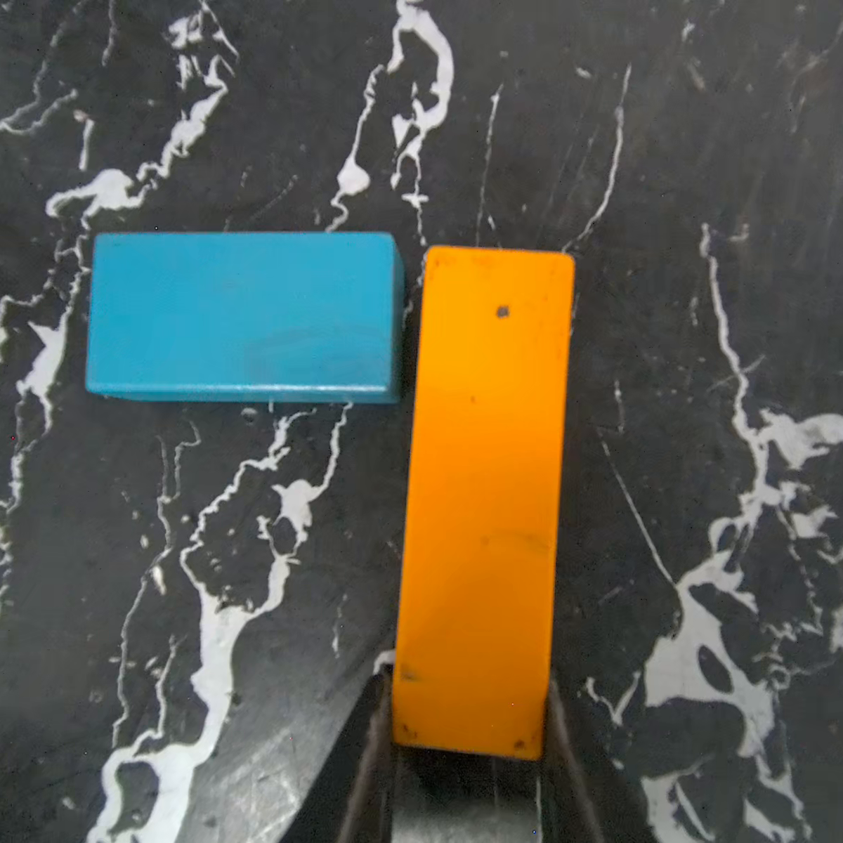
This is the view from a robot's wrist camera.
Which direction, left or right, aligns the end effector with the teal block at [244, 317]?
Left
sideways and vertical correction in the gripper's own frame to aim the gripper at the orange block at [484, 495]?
Right by 0.1 in, up by 1.6 in
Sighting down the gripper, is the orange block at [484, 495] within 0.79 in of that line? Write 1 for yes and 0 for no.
0
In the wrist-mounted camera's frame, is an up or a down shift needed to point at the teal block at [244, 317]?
Up
